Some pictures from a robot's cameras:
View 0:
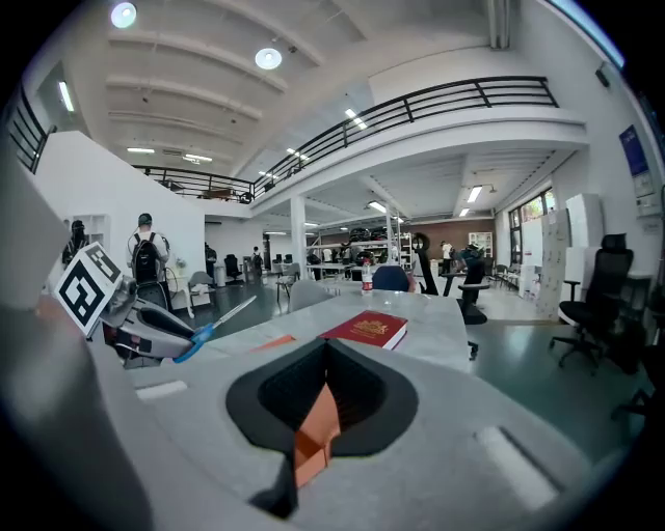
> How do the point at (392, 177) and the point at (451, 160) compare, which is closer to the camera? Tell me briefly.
The point at (451, 160), it seems.
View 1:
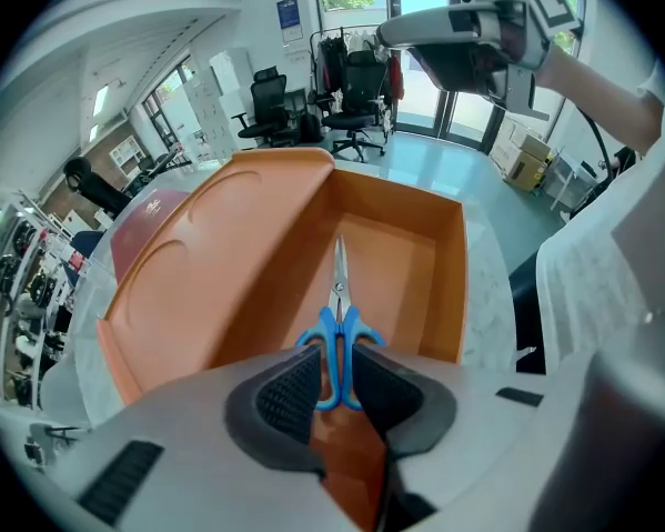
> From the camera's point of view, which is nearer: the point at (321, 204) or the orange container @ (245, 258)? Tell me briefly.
Pretty sure it's the orange container @ (245, 258).
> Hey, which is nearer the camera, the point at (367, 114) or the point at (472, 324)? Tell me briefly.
Closer: the point at (472, 324)
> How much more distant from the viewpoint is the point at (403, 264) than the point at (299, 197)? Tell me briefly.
About 0.03 m.
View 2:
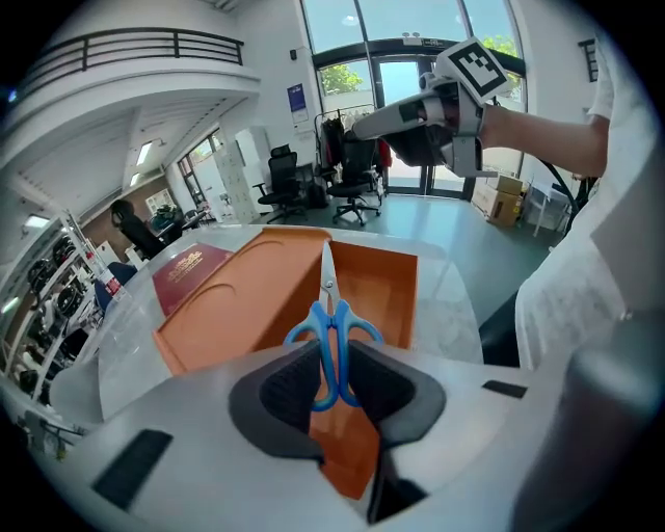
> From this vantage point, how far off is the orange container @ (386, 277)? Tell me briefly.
Somewhere near 0.23 m.
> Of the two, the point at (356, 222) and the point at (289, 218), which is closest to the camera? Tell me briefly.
The point at (356, 222) is closer to the camera.
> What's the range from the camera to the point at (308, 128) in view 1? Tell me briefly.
About 1.98 m from the camera.
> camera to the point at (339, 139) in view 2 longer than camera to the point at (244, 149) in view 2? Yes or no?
no
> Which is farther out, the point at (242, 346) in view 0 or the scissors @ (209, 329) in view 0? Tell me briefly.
The point at (242, 346) in view 0, by depth.
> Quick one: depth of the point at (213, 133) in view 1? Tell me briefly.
It's about 2.31 m away.
